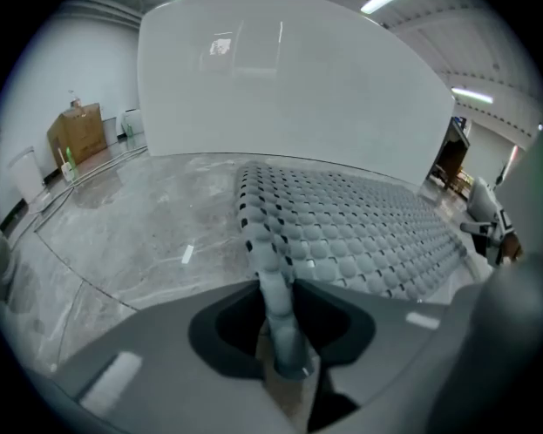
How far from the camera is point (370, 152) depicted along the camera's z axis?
0.390 m

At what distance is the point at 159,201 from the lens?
175mm

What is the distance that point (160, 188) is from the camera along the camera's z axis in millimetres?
202

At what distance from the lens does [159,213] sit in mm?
156

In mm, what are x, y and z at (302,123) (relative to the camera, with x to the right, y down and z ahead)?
(90, -283, 338)

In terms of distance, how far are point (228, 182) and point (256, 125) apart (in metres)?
0.238

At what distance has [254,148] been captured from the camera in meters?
0.388

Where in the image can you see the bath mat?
[361,237]

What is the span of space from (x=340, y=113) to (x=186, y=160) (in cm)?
47.9

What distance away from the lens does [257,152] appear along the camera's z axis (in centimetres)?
39.7

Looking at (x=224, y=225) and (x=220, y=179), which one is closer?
(x=224, y=225)

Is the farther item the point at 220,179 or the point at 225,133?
the point at 225,133

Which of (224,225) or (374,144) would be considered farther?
(374,144)

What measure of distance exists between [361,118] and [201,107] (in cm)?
49.7

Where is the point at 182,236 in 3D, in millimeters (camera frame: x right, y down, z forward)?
(-101, 22, 133)

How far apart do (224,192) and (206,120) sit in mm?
298

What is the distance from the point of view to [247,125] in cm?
33.9

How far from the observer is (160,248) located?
0.117 meters
